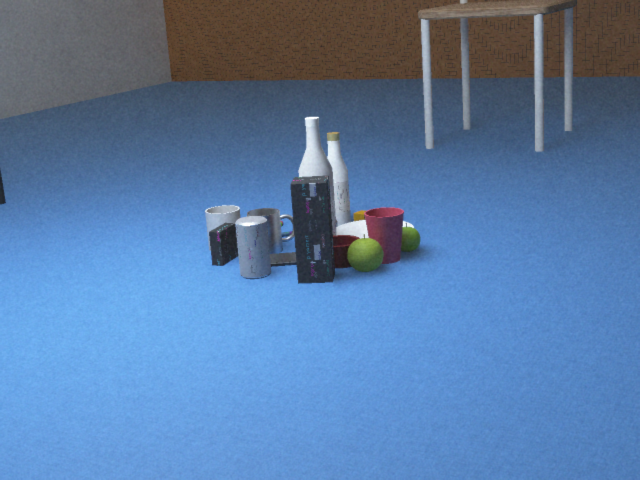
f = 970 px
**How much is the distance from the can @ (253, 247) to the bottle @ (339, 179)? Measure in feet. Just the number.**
1.4

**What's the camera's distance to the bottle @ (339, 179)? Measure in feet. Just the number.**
7.7

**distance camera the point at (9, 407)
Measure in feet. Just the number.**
4.9

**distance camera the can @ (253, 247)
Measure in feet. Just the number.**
6.6

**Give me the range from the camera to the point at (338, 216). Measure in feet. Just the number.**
7.8

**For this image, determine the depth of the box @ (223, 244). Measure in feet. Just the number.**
7.0

